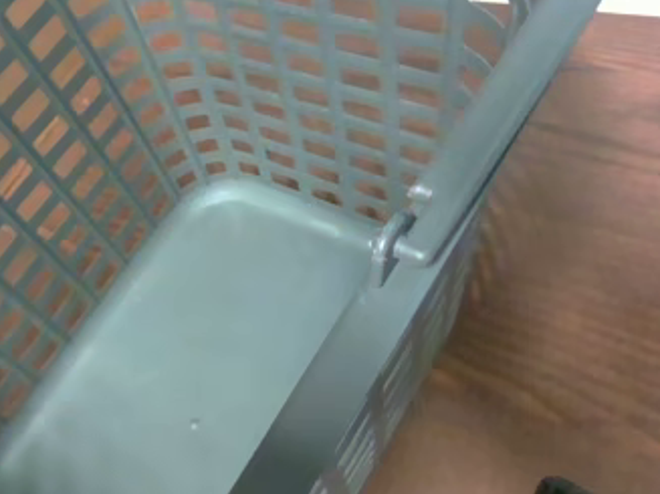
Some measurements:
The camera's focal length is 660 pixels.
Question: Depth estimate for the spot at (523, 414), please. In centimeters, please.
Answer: 43.1cm

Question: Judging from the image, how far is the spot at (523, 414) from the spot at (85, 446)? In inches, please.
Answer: 11.4in

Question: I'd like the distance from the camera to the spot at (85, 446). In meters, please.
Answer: 0.431m

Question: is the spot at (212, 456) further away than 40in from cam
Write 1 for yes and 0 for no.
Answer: 0

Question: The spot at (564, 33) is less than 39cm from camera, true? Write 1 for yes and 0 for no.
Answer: 1

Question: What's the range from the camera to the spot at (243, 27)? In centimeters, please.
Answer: 37.9cm

